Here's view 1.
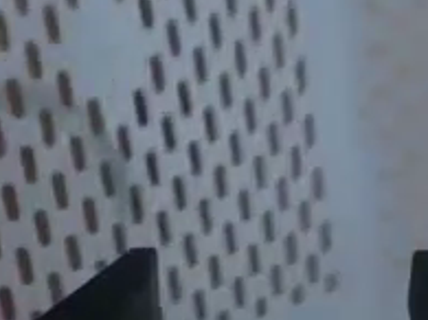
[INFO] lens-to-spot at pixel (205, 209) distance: 184 mm
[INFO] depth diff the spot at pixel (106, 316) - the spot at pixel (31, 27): -81 mm
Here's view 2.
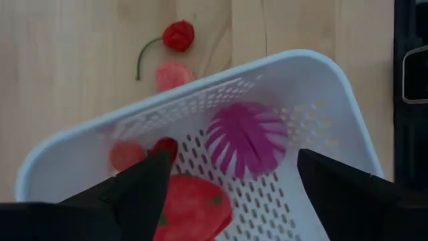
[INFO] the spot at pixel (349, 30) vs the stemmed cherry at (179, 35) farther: The spot at pixel (349, 30)
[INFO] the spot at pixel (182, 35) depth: 164 mm
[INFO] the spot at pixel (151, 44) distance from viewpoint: 177 mm
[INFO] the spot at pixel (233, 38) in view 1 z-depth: 184 mm
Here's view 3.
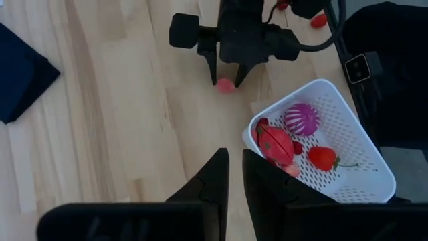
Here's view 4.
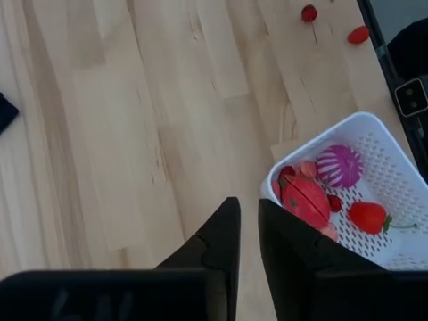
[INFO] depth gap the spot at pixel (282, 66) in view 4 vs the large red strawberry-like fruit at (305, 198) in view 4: 78 mm
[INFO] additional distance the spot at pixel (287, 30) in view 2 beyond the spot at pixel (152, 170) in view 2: 106 mm
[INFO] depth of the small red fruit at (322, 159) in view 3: 356 mm
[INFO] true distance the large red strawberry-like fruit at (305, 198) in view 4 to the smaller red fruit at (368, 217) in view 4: 90 mm
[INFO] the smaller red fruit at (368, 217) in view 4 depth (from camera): 349 mm
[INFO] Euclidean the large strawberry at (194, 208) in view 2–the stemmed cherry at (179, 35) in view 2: 128 mm
